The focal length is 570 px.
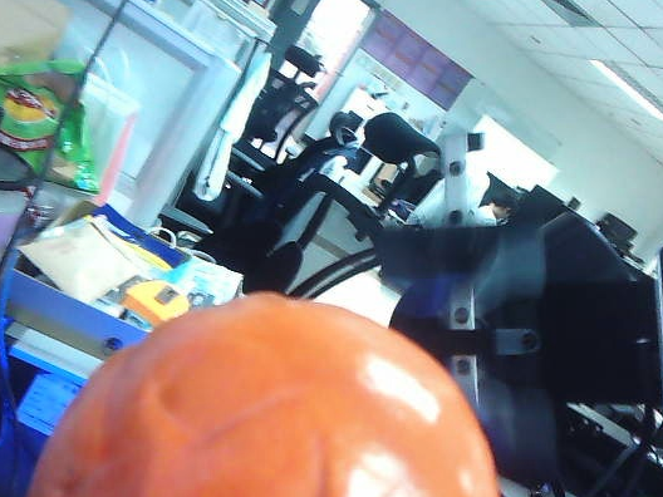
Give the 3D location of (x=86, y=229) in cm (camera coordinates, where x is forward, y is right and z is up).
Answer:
(78.8, -33.9, 2.7)

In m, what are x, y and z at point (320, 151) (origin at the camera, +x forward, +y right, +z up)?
(2.497, -0.047, 0.424)

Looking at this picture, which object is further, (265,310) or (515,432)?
(515,432)

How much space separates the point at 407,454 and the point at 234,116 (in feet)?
6.960

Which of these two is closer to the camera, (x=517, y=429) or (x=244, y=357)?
(x=244, y=357)

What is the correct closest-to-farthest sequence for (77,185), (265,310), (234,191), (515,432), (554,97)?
(265,310) → (515,432) → (77,185) → (234,191) → (554,97)

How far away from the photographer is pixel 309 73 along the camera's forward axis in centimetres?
385.0

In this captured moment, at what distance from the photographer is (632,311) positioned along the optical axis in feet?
0.719

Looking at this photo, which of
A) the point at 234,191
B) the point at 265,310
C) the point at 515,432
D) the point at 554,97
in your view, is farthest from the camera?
the point at 554,97

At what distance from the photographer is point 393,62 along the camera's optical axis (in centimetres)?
549.9

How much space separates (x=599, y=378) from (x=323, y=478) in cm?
19.1

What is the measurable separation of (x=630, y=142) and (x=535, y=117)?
36.79 inches

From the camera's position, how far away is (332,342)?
3.03 inches

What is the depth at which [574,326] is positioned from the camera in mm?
225

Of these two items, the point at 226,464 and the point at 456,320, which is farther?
the point at 456,320

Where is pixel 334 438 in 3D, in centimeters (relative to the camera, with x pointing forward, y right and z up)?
(6.5, 0.0, -2.2)

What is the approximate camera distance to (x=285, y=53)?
378.2 cm

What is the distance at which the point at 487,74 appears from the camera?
5513 millimetres

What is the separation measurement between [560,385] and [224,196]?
2.108 metres

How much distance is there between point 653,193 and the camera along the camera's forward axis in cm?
557.8

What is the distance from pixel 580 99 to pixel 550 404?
5.884m

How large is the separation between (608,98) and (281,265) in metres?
4.947

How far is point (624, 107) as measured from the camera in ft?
17.781
